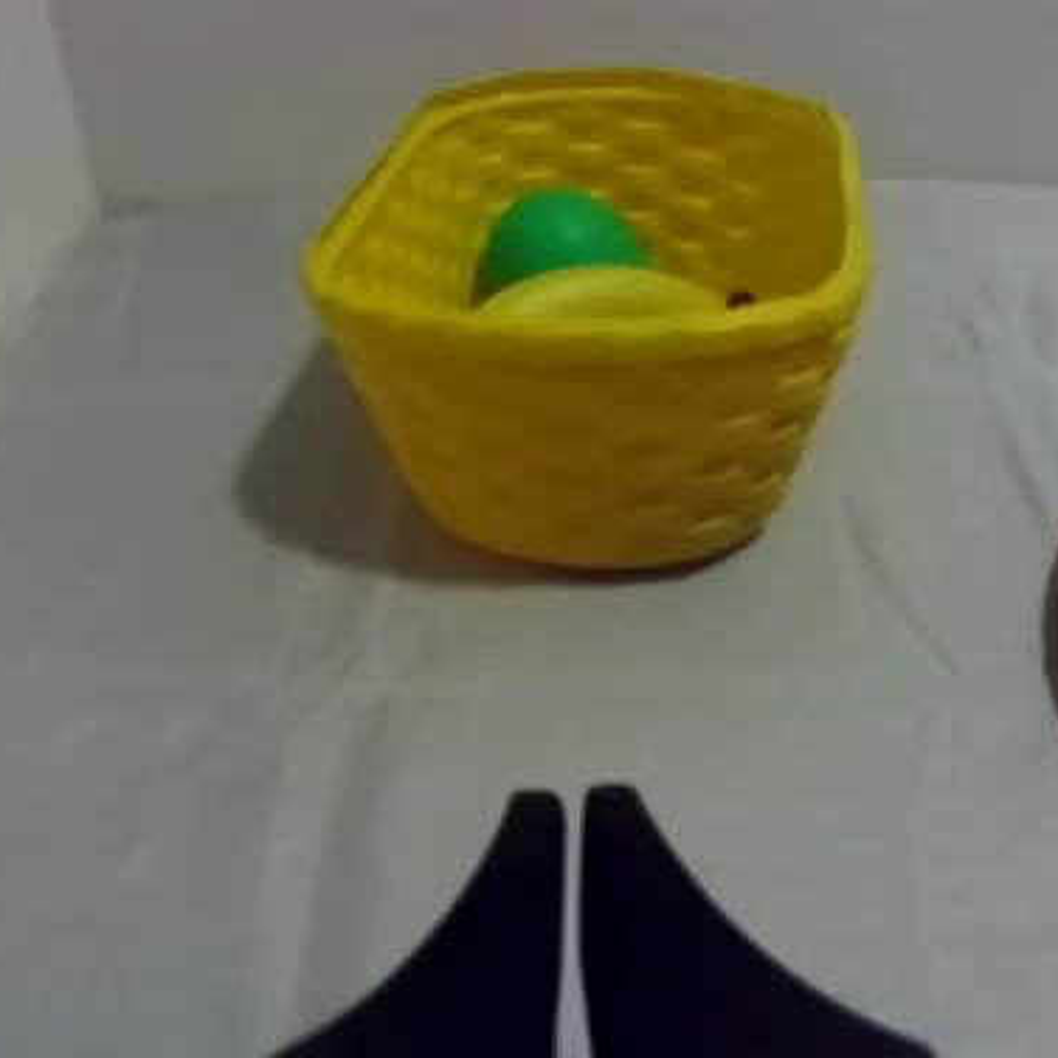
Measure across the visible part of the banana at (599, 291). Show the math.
Actual size: about 8.5 cm
Edges: (502, 291), (707, 291)
Size in pixels = 707 - 502 = 205 px
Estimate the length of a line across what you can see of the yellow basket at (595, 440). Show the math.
Actual size: about 16.2 cm
Edges: (322, 319), (853, 319)
Size in pixels = 853 - 322 = 531 px
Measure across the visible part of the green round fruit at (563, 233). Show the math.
Actual size: about 6.3 cm
Edges: (484, 249), (625, 222)
Size in pixels = sqrt((625 - 484)^2 + (249 - 222)^2) = 144 px
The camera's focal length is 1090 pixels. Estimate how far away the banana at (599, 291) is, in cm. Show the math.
Distance = focal length * actual size / size in pixels = 1090 * 8.5 / 205 = 45.2 cm
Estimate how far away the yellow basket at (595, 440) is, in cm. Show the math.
Distance = focal length * actual size / size in pixels = 1090 * 16.2 / 531 = 33.3 cm
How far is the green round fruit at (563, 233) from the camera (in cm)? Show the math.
Distance = focal length * actual size / size in pixels = 1090 * 6.3 / 144 = 47.7 cm
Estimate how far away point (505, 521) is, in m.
0.365
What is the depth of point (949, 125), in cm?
59.4
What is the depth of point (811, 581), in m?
0.373
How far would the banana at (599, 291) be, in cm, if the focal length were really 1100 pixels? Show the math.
Distance = focal length * actual size / size in pixels = 1100 * 8.5 / 205 = 45.6 cm
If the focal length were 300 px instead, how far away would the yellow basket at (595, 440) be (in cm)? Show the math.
Distance = focal length * actual size / size in pixels = 300 * 16.2 / 531 = 9.2 cm
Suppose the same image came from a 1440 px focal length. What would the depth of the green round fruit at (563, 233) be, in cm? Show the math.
Distance = focal length * actual size / size in pixels = 1440 * 6.3 / 144 = 63.0 cm
